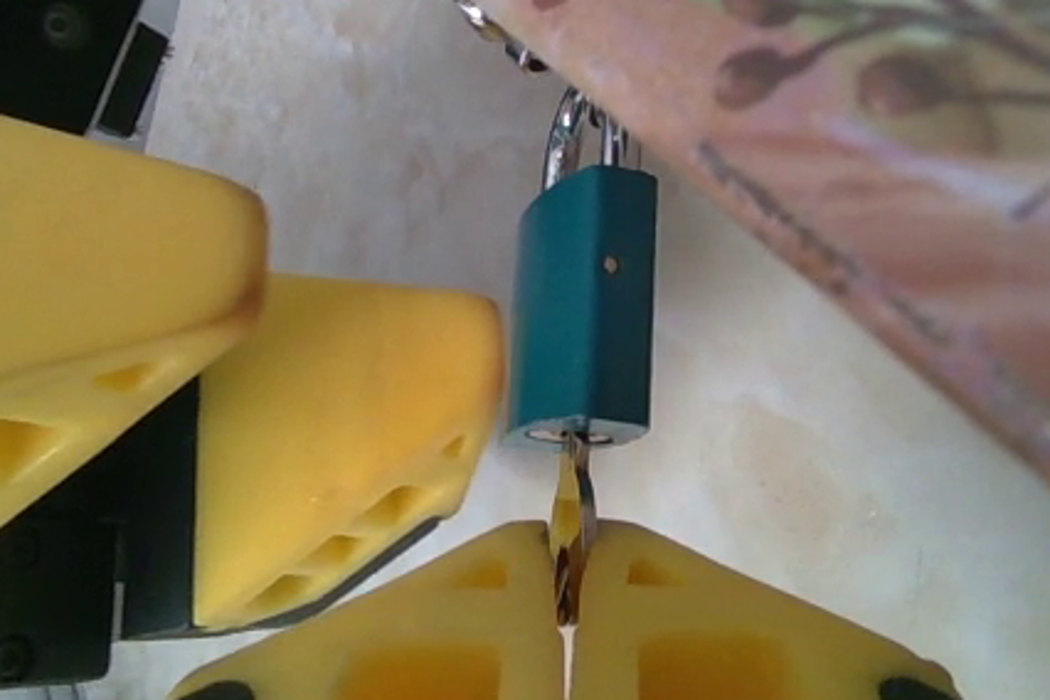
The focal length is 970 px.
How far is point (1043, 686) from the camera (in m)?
0.11
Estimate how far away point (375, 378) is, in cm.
13.7
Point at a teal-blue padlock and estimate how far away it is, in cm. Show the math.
Location: (585, 237)
Edges: (517, 265), (653, 271)
Apparent size = √((653 − 517)² + (271 − 265)²) = 136 px
Physical size ≈ 1.4 cm
Distance from the camera = focal length × physical size / apparent size = 970 × 1.4 / 136 = 10.0 cm
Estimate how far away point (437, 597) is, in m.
0.07
